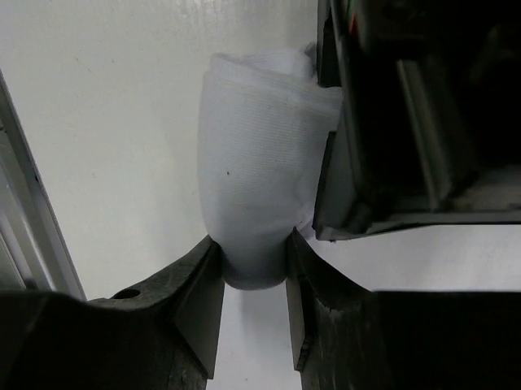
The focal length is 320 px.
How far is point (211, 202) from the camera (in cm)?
10.5
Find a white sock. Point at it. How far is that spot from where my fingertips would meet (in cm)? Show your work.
Where the fingertips would meet: pixel (255, 233), depth ≈ 14.9 cm
White sock: pixel (256, 179), depth ≈ 9.9 cm
Ahead = object depth - fingertip depth = 9.9 - 14.9 = -5.0 cm
Right of the fingertips ≈ 0.2 cm
Down from the fingertips ≈ -2.3 cm
Straight-line distance = √(ahead² + right² + down²) = √((-5.0)² + 0.2² + (-2.3)²) = 5.5 cm
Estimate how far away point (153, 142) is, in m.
0.147
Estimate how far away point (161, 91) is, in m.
0.137
